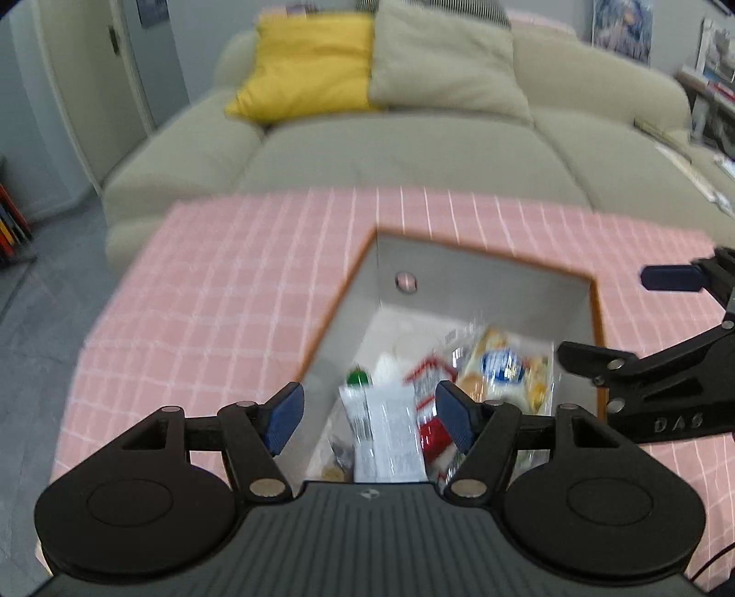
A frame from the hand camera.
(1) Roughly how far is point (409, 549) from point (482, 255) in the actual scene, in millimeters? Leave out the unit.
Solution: 274
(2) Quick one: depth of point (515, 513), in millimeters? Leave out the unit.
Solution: 50
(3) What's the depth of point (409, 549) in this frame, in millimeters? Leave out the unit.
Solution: 45
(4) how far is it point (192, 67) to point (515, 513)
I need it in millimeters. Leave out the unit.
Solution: 1579
